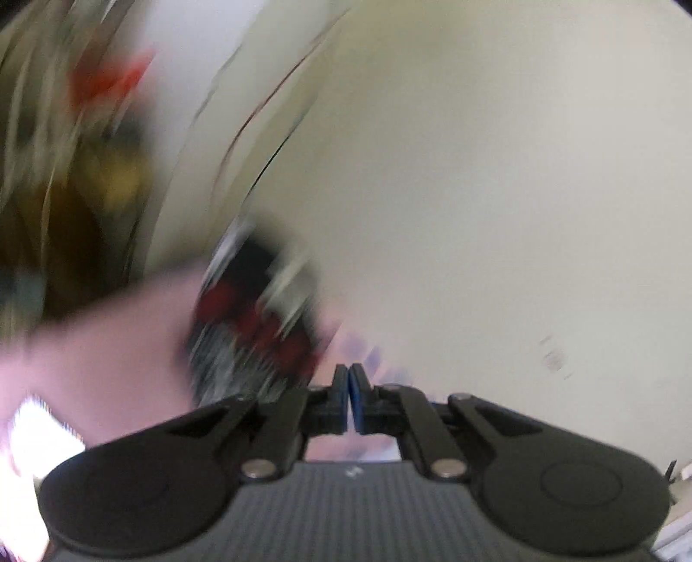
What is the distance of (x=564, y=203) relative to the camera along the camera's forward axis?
32.8cm

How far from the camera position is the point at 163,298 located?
336 mm

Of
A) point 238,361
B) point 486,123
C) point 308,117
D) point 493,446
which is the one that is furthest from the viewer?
point 308,117

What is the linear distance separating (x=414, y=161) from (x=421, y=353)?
0.28m

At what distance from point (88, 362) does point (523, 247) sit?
0.51 m

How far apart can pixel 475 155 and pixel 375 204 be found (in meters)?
0.15

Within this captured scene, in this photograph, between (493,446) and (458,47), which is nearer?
(493,446)

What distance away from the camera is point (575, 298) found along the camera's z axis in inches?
13.81

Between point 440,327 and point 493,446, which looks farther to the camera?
point 440,327

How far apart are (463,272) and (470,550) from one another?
40.3cm

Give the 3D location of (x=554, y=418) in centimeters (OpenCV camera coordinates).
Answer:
(31.4, 19.1, 40.6)

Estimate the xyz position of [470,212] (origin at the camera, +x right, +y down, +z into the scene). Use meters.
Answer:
(0.150, -0.106, 0.385)

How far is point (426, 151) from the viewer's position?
38.8cm

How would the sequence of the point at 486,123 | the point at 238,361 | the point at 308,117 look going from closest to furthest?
the point at 238,361, the point at 486,123, the point at 308,117

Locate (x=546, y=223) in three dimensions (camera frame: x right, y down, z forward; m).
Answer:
(0.241, -0.090, 0.345)

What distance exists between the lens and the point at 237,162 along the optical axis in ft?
1.55

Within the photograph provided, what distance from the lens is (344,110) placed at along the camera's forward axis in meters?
0.42

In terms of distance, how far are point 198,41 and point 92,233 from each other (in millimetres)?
344

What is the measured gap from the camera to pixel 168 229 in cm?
46.2

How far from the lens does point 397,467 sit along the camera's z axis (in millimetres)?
63

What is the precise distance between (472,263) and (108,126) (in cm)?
60.8

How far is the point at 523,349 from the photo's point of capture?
0.40 metres

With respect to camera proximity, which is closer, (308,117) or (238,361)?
(238,361)
